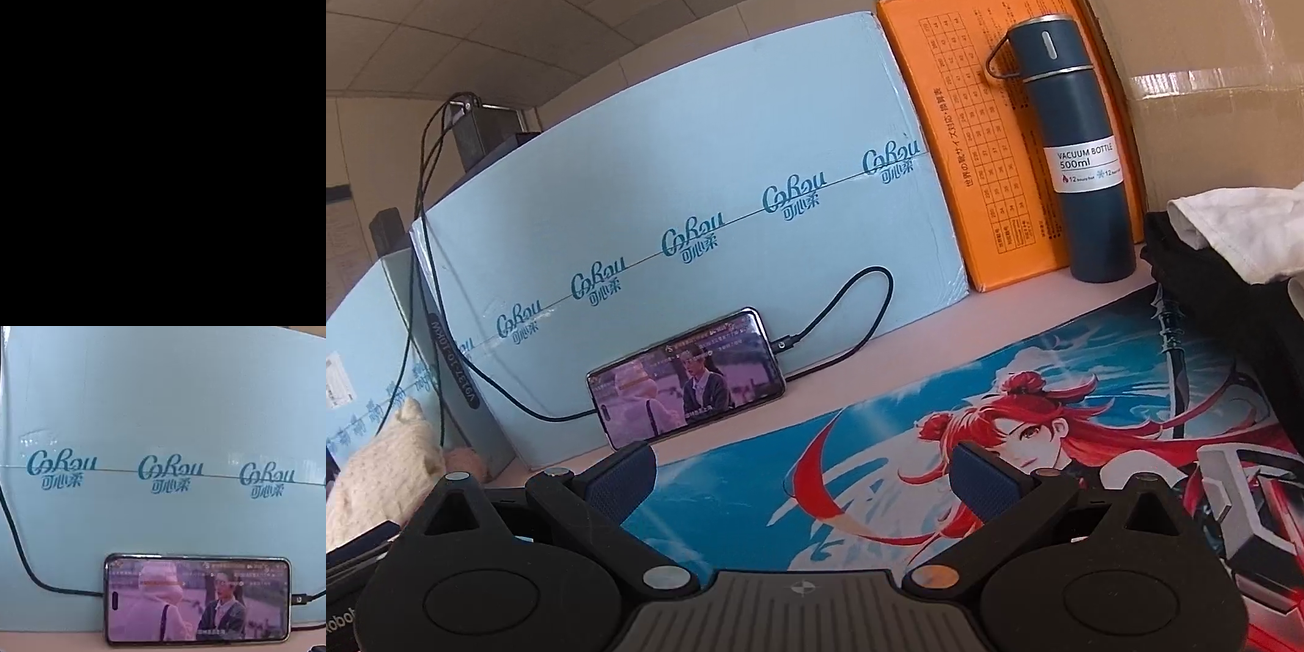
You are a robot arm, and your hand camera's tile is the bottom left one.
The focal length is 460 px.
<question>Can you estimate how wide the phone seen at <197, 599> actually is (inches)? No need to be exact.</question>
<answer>Close to 3 in.</answer>
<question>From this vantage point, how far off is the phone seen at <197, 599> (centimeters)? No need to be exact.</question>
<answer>Estimated at 37 cm.</answer>
